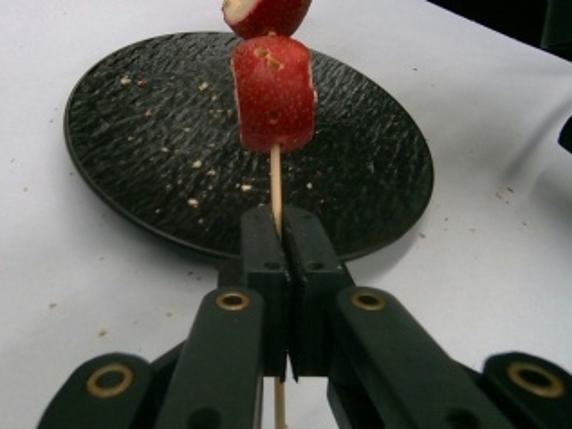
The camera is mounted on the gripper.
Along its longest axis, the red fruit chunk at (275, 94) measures 3 cm.
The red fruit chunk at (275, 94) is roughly 2 cm across.
